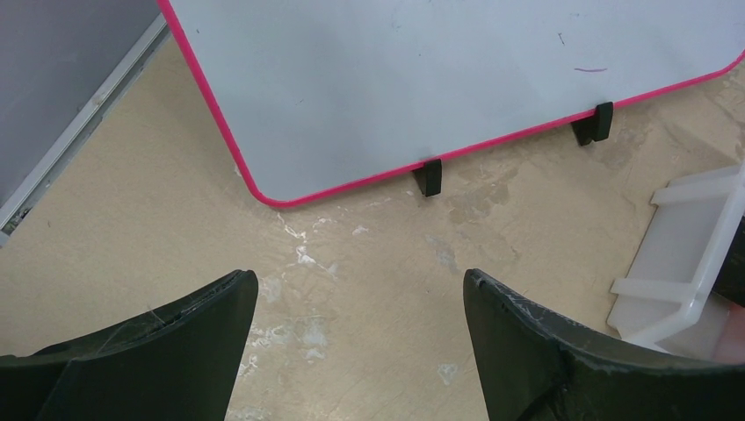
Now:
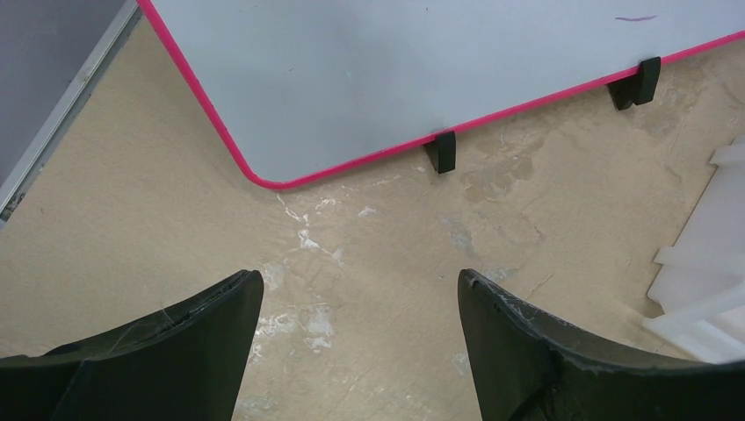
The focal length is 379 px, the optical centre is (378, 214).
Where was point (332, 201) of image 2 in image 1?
[328, 220]
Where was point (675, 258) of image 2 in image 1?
[633, 275]
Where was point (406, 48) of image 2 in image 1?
[401, 86]
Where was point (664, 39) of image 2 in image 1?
[615, 88]
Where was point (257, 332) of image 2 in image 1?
[254, 343]
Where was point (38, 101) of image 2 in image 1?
[53, 121]
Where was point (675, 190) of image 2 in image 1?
[630, 216]
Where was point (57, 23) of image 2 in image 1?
[80, 52]
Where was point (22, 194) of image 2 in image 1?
[26, 209]
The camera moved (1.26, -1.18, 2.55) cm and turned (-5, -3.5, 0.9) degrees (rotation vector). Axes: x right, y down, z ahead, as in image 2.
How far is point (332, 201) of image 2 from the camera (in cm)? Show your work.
In image 1: (328, 220)
Lens distortion: small
With the camera's turn undone = (328, 220) rotated by (5, 3.5, -0.9) degrees = (351, 188)
Disparity in x = 351 − 332 = 19 px
Pixels from centre = 351 − 378 = -27 px
Depth = (focal length × move right − pixels from centre × move ahead) / disparity = (379 × 1.26 − (-27) × 2.55) / 19 = (477.54 − (-68.85)) / 19 = 546.39 / 19 = 28.8 cm
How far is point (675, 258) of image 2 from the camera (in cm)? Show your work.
In image 1: (633, 275)
Lens distortion: small
With the camera's turn undone = (633, 275) rotated by (5, 3.5, -0.9) degrees = (666, 239)
Disparity in y = 239 − 258 = -19 px
Pixels from centre = 239 − 214 = 25 px
Depth = (focal length × move down − pixels from centre × move ahead) / disparity = (379 × (-1.18) − 25 × 2.55) / (-19) = (-447.22 − 63.75) / (-19) = -510.97 / (-19) = 26.9 cm
